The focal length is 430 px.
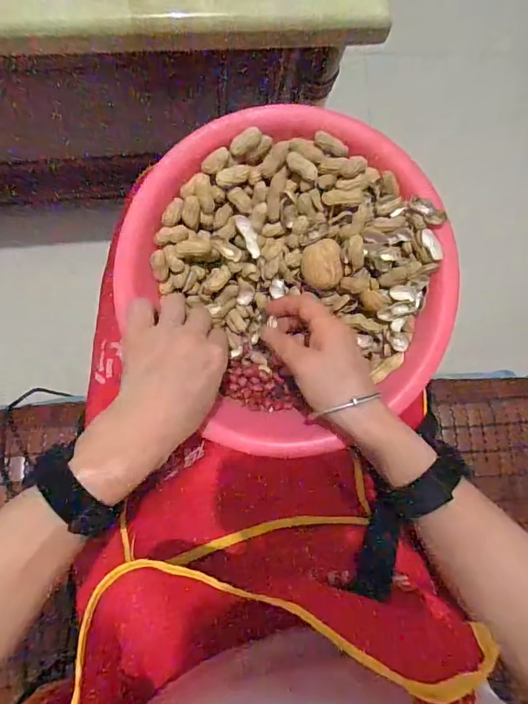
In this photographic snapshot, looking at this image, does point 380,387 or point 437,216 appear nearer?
point 437,216

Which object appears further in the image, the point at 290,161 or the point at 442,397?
the point at 442,397

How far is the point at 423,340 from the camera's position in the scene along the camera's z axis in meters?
0.357

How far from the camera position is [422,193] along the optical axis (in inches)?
13.33

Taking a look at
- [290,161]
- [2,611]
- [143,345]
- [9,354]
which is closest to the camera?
[2,611]

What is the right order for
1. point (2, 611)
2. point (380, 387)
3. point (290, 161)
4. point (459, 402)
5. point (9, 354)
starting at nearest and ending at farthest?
1. point (2, 611)
2. point (290, 161)
3. point (380, 387)
4. point (459, 402)
5. point (9, 354)

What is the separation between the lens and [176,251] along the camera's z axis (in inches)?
13.70

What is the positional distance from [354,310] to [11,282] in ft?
2.555

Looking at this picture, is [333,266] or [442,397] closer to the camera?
[333,266]

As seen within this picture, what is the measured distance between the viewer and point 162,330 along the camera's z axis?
310 mm

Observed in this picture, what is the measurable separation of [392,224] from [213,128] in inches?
6.23

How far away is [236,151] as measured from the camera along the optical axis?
331 mm

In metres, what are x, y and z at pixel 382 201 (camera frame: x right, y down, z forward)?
(0.094, -0.119, 0.338)

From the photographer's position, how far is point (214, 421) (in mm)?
361

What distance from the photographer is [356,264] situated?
344 mm

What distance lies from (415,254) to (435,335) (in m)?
0.068

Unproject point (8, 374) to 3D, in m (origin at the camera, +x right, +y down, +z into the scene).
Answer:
(-0.512, 0.045, 0.856)

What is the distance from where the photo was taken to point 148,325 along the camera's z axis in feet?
1.024

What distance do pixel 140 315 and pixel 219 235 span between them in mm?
97

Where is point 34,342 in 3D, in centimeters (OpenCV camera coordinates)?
(-48.0, -2.0, 89.6)

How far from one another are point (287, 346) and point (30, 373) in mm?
741

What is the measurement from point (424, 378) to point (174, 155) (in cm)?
26.6

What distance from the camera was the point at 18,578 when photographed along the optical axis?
244 mm
